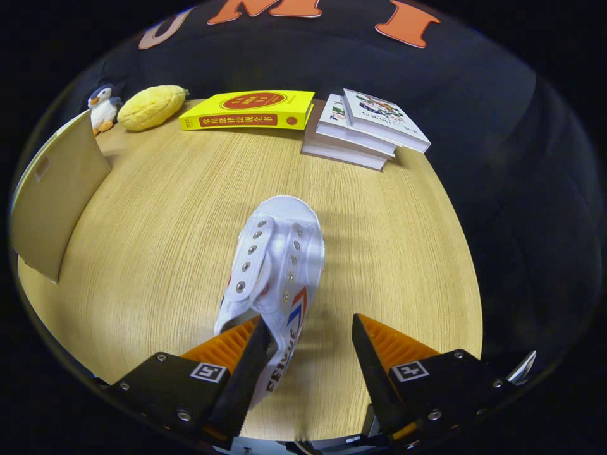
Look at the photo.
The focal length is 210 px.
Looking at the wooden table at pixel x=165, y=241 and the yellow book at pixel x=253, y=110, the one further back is the yellow book.
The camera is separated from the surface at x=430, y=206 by 323 millimeters.
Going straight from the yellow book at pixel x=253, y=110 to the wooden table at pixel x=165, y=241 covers 276 millimeters.
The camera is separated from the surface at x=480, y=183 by 567 millimeters.
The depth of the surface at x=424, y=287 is 218 millimeters.
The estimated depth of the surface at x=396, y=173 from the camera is 360 millimeters.
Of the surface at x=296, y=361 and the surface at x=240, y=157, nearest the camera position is the surface at x=296, y=361.
